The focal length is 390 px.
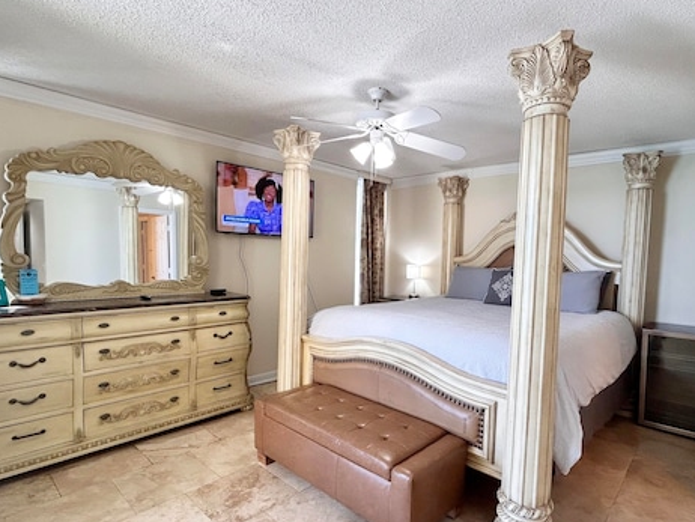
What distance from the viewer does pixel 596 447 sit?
266 cm

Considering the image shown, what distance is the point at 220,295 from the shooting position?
3.47m

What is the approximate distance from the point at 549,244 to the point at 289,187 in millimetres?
1803

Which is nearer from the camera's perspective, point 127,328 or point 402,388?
point 402,388

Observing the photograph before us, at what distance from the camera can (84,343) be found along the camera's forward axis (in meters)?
2.63

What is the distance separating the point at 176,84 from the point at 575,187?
3.60 m

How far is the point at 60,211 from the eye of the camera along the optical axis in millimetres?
3002

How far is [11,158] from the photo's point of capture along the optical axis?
283 centimetres

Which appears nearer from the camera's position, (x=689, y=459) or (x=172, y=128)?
(x=689, y=459)

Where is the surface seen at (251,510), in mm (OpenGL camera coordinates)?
(-491, -1322, -2054)

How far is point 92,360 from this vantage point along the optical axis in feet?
8.70

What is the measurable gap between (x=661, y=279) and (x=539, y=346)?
263 centimetres

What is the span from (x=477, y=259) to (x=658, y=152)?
188 cm

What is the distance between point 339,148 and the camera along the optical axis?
4.02 meters

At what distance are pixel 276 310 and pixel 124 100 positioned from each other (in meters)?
2.24

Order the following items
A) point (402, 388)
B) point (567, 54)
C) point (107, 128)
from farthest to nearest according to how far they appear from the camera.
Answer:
point (107, 128)
point (402, 388)
point (567, 54)

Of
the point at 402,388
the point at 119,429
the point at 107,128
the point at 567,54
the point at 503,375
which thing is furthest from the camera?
the point at 107,128

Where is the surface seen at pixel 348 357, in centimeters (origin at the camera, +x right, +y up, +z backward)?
(2, -65, -261)

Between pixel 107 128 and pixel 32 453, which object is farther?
pixel 107 128

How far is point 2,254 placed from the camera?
2.75 meters

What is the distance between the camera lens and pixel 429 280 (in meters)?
4.92

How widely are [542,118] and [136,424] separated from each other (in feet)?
10.2

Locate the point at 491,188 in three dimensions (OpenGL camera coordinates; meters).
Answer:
(1.68, 0.82, -4.44)
